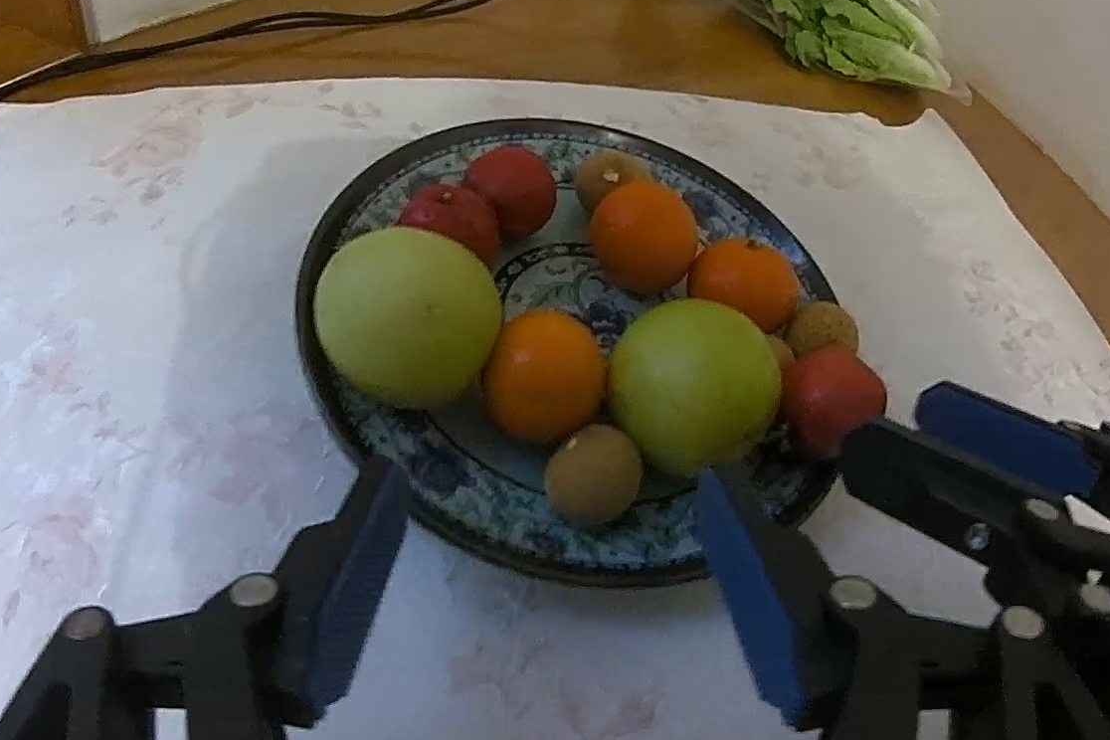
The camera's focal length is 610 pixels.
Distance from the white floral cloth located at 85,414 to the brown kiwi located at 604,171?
Close to 18.5 centimetres.
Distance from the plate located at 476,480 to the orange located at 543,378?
Close to 3.3 centimetres.
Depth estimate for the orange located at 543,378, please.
I'd estimate 14.0 centimetres.
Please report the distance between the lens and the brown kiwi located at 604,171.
The brown kiwi located at 604,171 sits about 20.4 centimetres away.
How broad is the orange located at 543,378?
It measures about 2.8 centimetres.
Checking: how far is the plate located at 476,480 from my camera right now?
14.8 centimetres.
